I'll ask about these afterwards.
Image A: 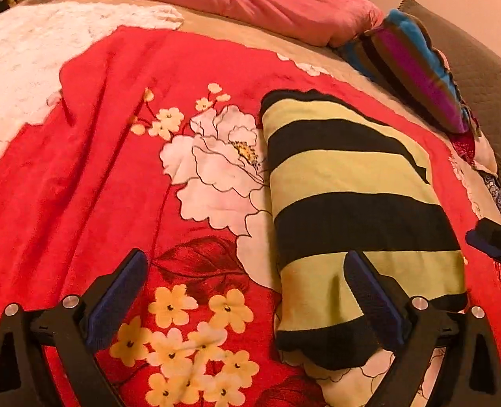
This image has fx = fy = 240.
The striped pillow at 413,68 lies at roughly 0.517 metres from the camera.
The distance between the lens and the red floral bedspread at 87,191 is 0.145 metres.
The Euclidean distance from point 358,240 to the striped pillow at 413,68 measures 0.707 metres.
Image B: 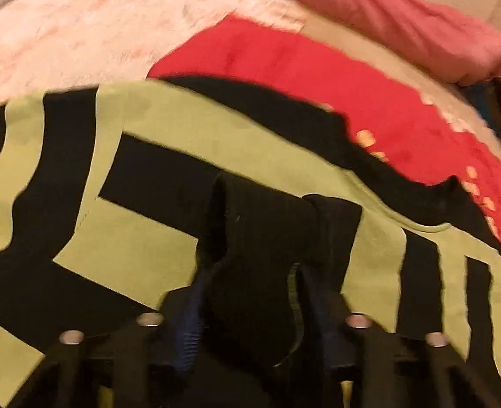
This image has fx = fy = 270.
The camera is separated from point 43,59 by 0.195 metres.
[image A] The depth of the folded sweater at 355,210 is 0.147 metres.
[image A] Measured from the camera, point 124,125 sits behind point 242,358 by 0.059 metres.
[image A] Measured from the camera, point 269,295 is 0.161 metres away.
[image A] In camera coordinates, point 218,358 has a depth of 0.123 metres.
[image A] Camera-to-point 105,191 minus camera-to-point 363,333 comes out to 0.048 metres.
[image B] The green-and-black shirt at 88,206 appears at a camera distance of 0.119 metres.
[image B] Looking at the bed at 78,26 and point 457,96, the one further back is point 457,96.
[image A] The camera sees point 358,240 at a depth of 0.137 metres.
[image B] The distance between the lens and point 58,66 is 0.191 metres.
